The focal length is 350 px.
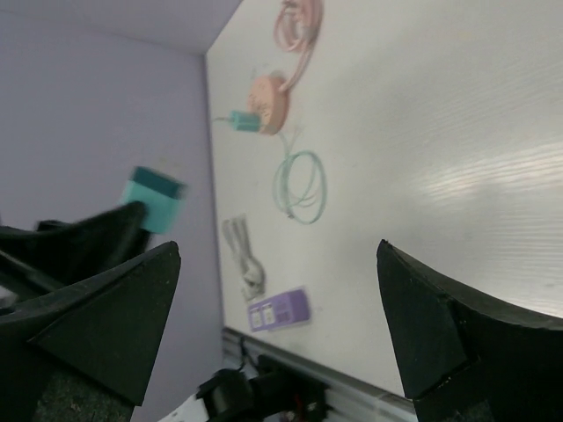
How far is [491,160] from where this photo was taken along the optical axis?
12.08 inches

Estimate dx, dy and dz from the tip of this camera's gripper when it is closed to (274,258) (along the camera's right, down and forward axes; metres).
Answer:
(-0.019, 0.070, 0.481)

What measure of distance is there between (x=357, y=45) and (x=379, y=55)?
47mm

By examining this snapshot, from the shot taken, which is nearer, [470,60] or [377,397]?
[470,60]

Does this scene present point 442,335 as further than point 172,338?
No

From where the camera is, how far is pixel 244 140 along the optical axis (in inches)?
28.63

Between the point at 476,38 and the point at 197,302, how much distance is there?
74.8 cm

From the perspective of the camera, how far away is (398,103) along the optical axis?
1.286ft

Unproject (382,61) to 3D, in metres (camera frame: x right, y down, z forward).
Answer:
(0.112, -0.177, 0.410)

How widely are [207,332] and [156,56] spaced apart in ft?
2.262

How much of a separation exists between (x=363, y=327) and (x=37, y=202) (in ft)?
2.173

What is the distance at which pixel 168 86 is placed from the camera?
86.0 centimetres

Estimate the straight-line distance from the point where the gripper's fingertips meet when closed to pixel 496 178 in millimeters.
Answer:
249

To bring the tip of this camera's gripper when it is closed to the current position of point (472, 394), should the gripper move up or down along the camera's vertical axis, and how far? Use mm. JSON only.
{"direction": "down", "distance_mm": 20}

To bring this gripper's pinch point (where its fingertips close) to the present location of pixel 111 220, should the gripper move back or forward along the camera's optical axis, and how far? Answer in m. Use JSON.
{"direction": "forward", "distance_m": 0.120}

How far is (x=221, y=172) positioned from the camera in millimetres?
837

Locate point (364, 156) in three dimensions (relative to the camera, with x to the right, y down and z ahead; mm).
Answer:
(96, -67, 437)

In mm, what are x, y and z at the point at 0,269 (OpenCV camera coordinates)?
(-216, 45, 257)

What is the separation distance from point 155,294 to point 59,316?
0.165ft

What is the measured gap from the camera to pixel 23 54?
0.701 m

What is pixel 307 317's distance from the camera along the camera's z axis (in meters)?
0.544

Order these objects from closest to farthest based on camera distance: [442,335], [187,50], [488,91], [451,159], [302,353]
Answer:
[442,335], [488,91], [451,159], [302,353], [187,50]

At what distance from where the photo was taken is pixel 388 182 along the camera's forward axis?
40.6 cm

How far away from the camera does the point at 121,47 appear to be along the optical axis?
0.809m

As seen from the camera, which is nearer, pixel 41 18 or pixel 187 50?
pixel 41 18

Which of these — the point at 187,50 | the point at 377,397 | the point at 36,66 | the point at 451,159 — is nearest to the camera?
the point at 451,159

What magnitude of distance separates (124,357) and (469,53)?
14.32 inches
